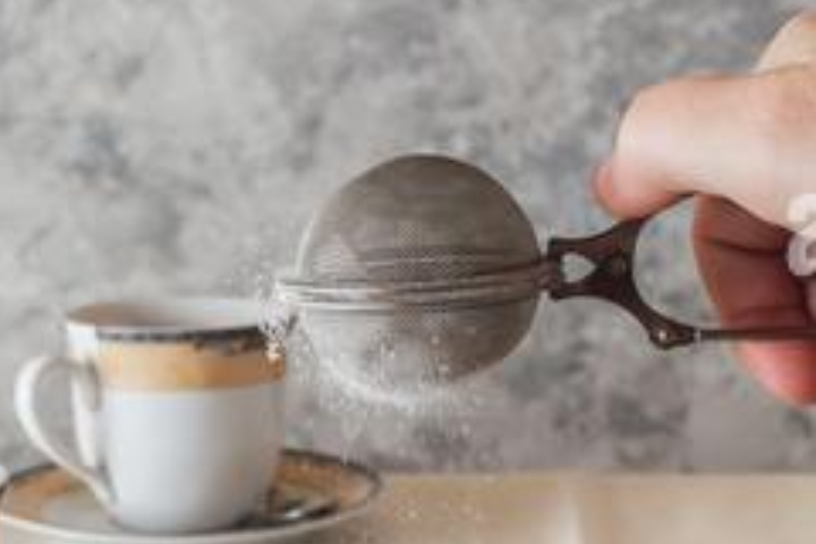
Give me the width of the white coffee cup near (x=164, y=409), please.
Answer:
A gripper closing on the white coffee cup near (x=164, y=409) needs an opening of about 9.0 cm.
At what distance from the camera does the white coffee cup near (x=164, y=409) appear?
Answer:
The depth of the white coffee cup near (x=164, y=409) is 117.6 cm.
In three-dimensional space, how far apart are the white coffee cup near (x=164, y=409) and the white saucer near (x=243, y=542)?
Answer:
Going straight from the white coffee cup near (x=164, y=409) to the white saucer near (x=243, y=542) covers 5.7 cm.
